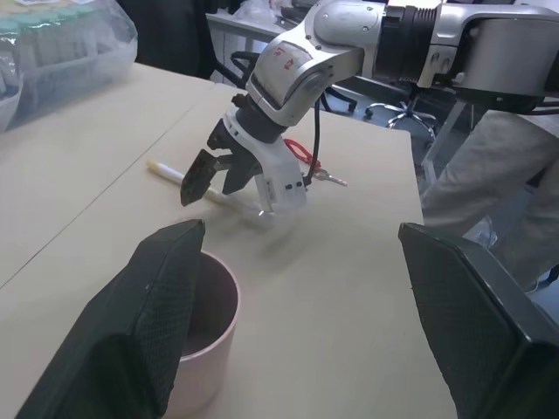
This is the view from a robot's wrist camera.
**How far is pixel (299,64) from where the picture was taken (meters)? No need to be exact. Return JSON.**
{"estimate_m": 0.29}

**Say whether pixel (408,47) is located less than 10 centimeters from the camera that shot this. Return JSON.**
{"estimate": false}

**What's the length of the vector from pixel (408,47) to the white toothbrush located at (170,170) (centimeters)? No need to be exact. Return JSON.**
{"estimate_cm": 31}

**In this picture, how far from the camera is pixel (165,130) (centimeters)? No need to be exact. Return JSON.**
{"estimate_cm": 53}

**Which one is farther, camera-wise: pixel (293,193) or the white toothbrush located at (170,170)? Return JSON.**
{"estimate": "white toothbrush located at (170,170)"}

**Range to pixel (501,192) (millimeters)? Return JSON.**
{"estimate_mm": 881}

